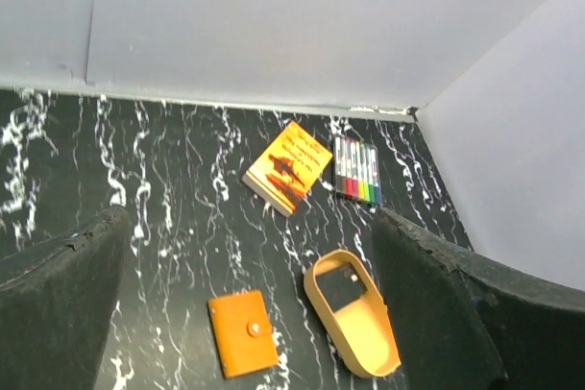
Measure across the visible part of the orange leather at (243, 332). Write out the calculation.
Real size ≈ 8.1 cm
Opposite edges: (216, 339), (271, 326)
Size in pixels = √((271 - 216)² + (339 - 326)²) = 57 px
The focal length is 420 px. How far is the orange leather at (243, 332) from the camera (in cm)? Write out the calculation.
Distance = focal length · real size / size in pixels = 420 · 8.1 / 57 = 59.7 cm
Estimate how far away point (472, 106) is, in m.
0.92
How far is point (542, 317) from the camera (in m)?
0.06
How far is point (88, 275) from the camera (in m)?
0.11
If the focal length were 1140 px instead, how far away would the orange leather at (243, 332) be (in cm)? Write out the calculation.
Distance = focal length · real size / size in pixels = 1140 · 8.1 / 57 = 162.0 cm
